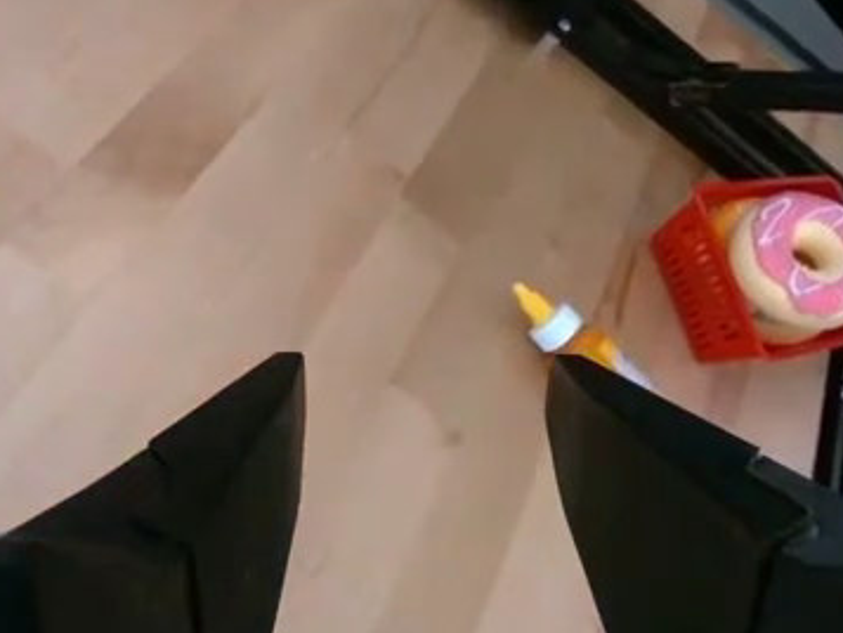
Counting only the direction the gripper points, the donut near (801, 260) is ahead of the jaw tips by 0.323 m.
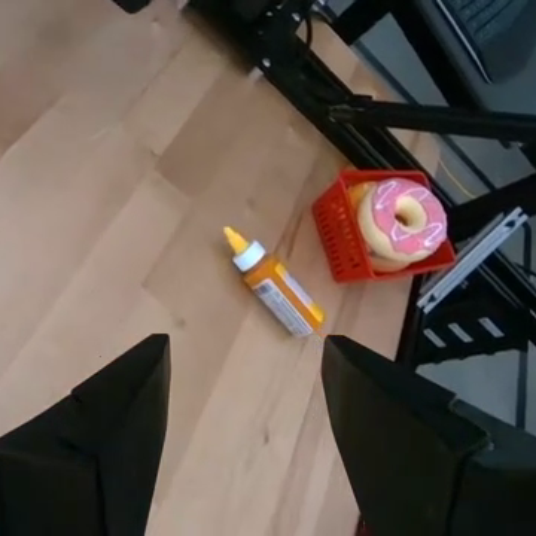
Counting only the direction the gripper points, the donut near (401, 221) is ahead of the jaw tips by 0.354 m.
